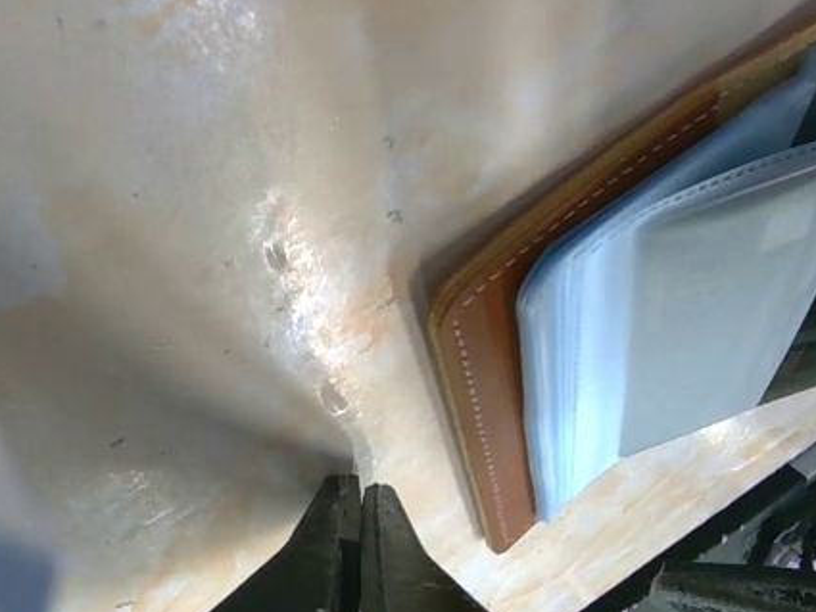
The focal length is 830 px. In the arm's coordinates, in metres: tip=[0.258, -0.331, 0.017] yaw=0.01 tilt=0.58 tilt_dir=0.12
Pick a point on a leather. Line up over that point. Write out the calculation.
Leather: pixel (471, 315)
Going straight down, the gripper lands at: (345, 486)
Gap right in the picture ~ 0.020 m
Gap up in the picture ~ 0.036 m
Picture right, in the arm's axes = (cos(yaw), sin(yaw)) = (cos(0.01), sin(0.01)) = (1.000, 0.010)
Picture up, in the arm's axes = (-sin(yaw), cos(yaw)) = (-0.010, 1.000)
Move = gap right * picture right + gap up * picture up = 0.020 * (1.000, 0.010) + 0.036 * (-0.010, 1.000) = (0.020, 0.036) m
Goal = tip + move = (0.258, -0.331) + (0.020, 0.036) = (0.278, -0.295) m
Distance to move = sqrt(0.020**2 + 0.036**2) = 0.041 m
Lined up before moving (within 0.02 m)? 0.041 >= 0.02, so no
